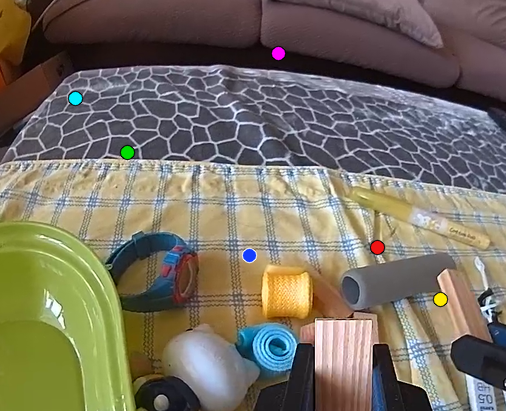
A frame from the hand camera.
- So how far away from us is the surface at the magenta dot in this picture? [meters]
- Around 0.97 m
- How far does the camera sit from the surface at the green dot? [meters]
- Around 0.35 m
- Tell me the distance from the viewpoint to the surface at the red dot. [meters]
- Around 0.29 m
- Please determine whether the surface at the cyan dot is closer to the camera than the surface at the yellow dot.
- No
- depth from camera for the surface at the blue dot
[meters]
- Around 0.27 m
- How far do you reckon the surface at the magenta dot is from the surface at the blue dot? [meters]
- Around 0.83 m
